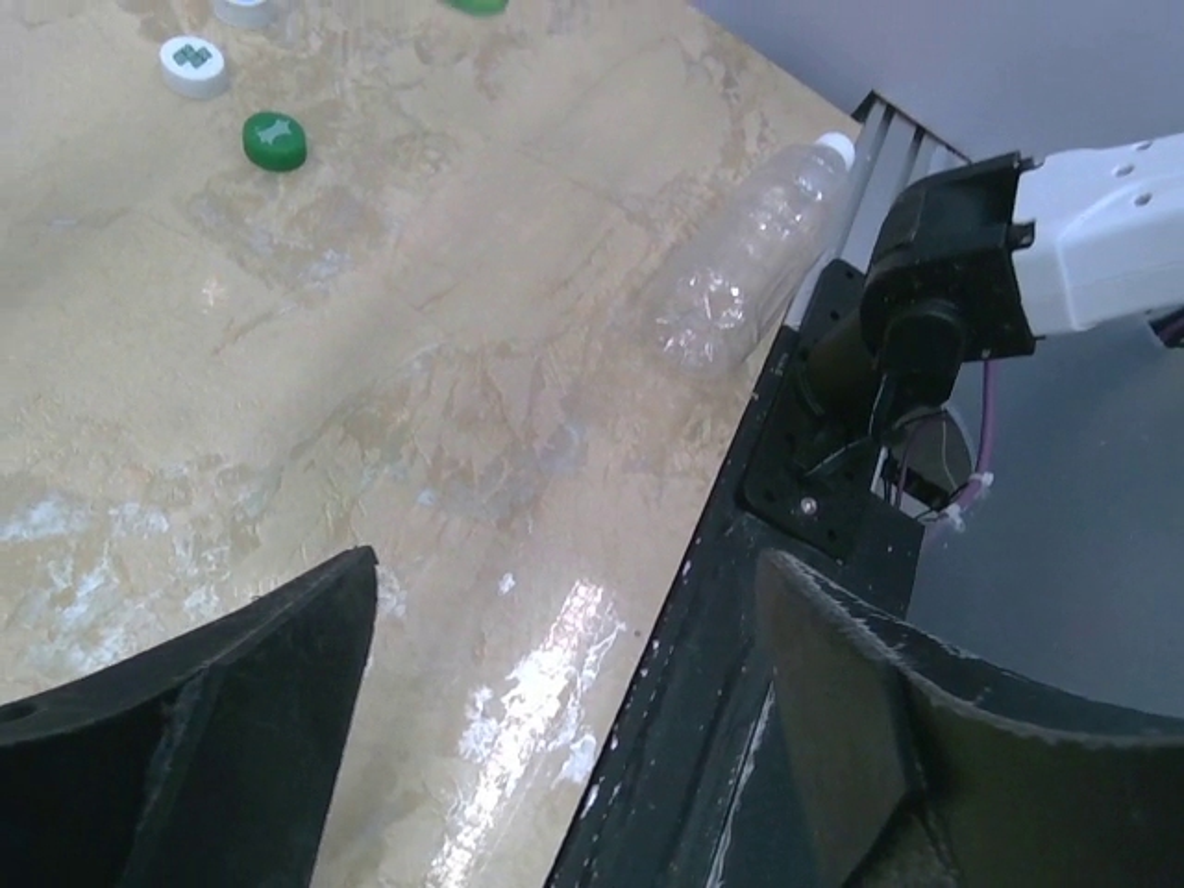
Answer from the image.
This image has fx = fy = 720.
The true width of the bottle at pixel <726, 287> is 61 mm.
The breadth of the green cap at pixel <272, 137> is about 29 mm.
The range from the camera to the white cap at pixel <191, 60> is 358 mm.
